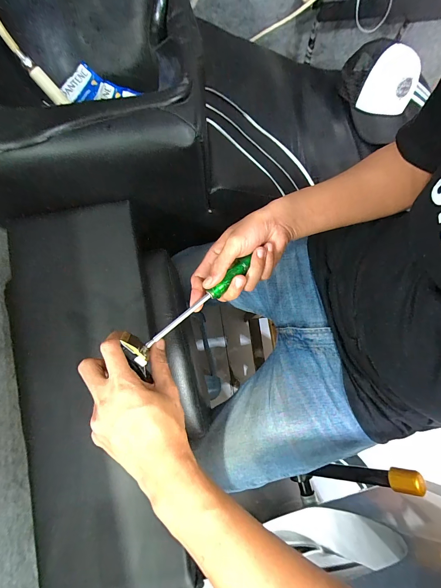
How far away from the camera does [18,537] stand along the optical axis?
46.6cm

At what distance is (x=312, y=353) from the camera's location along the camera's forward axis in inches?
18.18

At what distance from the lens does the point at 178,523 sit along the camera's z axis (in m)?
0.241

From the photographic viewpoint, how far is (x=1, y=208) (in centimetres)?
43.2

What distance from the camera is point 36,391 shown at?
0.412 meters

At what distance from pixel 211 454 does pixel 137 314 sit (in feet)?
0.941

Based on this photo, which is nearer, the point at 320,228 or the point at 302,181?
the point at 320,228

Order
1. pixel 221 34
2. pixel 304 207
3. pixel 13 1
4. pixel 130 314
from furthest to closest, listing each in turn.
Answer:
pixel 221 34 > pixel 13 1 > pixel 130 314 > pixel 304 207

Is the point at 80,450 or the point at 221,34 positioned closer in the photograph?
the point at 80,450

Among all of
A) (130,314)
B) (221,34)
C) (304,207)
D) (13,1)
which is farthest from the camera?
(221,34)

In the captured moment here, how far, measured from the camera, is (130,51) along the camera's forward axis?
0.581 meters

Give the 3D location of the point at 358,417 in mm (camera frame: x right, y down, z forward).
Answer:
(222, 199, 442)

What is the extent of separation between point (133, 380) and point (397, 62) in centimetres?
89.6

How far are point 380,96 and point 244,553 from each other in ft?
3.081

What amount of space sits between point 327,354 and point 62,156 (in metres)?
0.496

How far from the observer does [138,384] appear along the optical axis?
0.276 meters

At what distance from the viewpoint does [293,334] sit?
48.3 cm

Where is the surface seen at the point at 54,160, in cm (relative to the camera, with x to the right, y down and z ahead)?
(-24.0, -19.3, 39.9)

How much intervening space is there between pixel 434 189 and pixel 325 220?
0.134m

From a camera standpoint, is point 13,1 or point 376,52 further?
point 376,52

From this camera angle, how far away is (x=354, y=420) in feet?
1.451

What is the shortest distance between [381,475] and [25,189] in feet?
2.324

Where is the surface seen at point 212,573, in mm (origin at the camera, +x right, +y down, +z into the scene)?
(-6, 227, 223)
